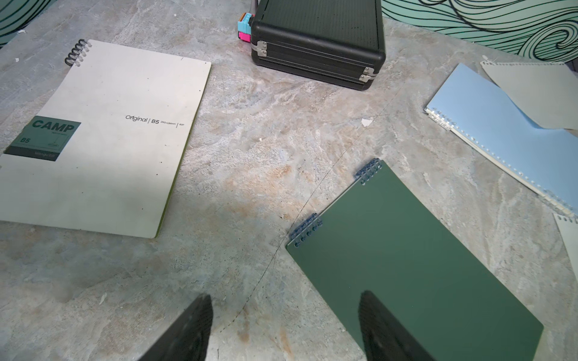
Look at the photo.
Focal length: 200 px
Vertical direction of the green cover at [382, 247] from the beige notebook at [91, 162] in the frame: down
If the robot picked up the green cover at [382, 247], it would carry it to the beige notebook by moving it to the left in the frame.
